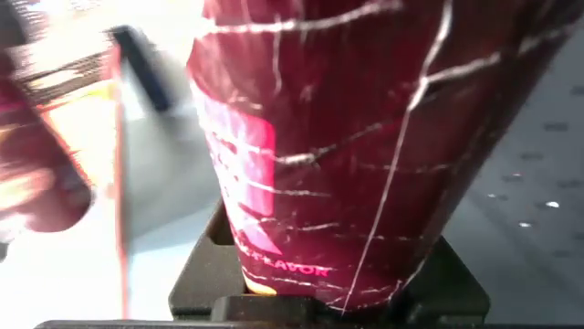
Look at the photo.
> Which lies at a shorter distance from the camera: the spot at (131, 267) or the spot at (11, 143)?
the spot at (11, 143)
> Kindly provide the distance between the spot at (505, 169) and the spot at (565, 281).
8.1 cm
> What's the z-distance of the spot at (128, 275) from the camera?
25.2 cm
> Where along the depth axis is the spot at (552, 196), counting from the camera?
18.4 cm
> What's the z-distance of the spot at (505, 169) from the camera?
20.9 cm
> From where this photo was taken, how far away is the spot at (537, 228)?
19.9 cm
